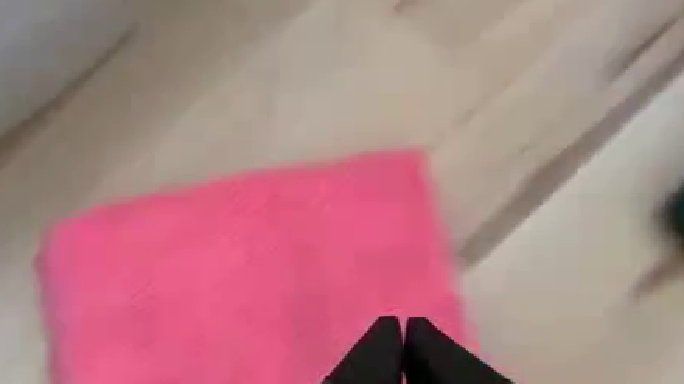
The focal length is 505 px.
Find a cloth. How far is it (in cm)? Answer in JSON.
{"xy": [246, 294], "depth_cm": 20.8}
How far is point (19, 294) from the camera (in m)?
0.215
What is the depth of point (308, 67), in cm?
22.3
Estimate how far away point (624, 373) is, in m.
0.194
